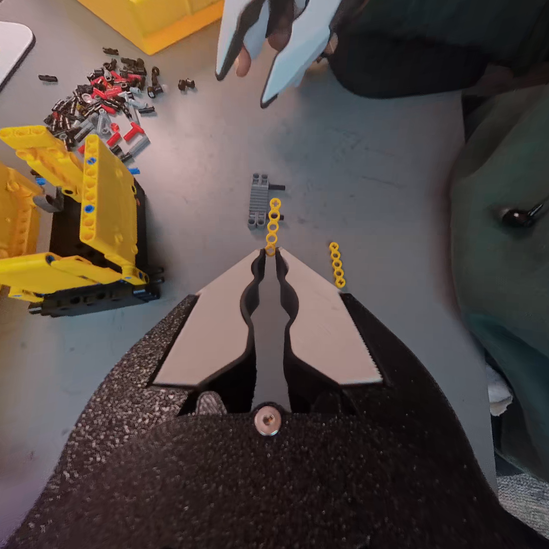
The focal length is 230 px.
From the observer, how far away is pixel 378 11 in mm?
219

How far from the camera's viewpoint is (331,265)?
0.197 meters

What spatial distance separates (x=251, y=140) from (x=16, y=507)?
1.053 ft

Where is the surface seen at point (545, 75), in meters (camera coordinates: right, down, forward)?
(0.306, -0.225, 0.260)

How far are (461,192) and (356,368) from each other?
0.691 feet

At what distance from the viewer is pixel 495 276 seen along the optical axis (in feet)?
0.524

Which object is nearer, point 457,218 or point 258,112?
point 457,218

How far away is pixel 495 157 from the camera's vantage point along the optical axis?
17.8cm

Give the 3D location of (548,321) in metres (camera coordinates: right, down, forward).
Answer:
(0.158, 0.027, 0.132)

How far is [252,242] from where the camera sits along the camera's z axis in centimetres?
20.1

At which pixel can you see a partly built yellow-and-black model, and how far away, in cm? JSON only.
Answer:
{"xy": [98, 226], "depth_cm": 12.3}

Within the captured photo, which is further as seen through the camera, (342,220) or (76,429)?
(342,220)

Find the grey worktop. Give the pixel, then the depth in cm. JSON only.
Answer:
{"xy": [356, 154], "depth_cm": 23.7}

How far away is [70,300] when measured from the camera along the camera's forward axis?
15.4cm

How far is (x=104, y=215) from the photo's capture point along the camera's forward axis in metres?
0.130

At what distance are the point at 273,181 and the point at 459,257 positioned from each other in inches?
6.77

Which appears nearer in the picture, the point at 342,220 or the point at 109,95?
the point at 342,220

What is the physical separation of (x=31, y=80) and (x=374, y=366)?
420 mm

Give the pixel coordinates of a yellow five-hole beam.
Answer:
(273, 227)

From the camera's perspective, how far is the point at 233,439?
0.049 meters
